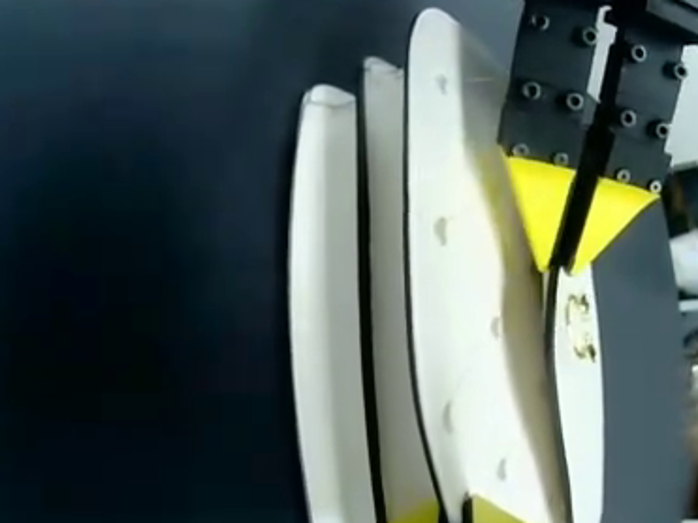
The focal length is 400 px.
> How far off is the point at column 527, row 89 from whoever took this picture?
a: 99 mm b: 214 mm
a
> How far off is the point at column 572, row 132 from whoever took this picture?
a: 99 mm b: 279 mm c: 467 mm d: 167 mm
a
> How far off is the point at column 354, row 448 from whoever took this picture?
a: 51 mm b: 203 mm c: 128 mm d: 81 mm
c
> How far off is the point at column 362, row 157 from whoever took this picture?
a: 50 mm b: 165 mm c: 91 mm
b
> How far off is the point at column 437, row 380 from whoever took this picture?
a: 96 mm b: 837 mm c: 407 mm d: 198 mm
a
